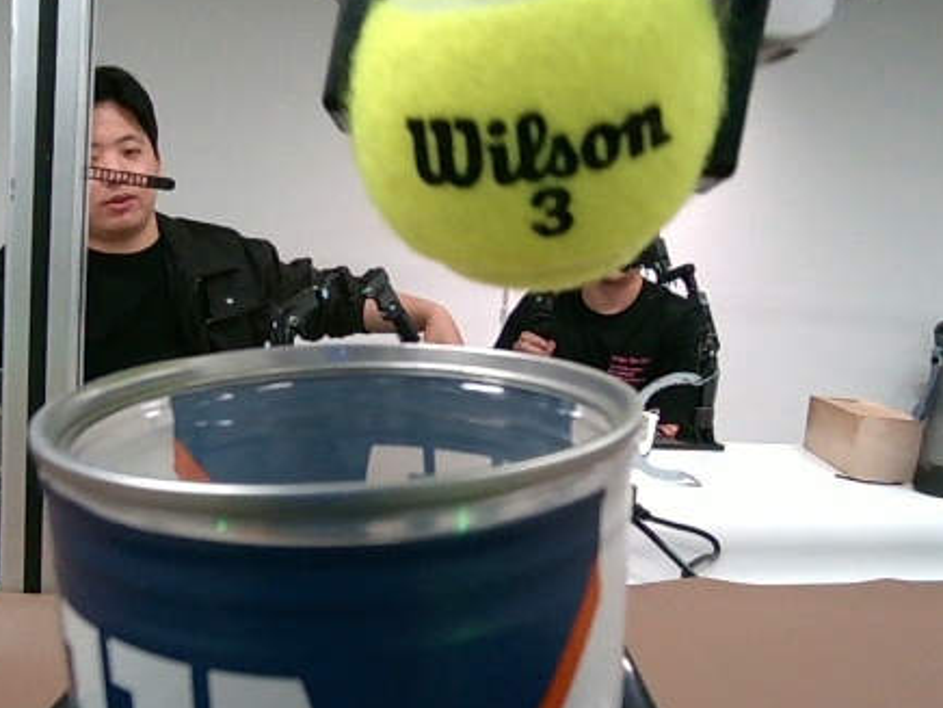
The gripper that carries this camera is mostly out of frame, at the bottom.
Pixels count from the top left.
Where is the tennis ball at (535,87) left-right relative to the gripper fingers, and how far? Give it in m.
Right: 0.029 meters.
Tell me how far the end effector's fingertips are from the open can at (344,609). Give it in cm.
9.1 centimeters.
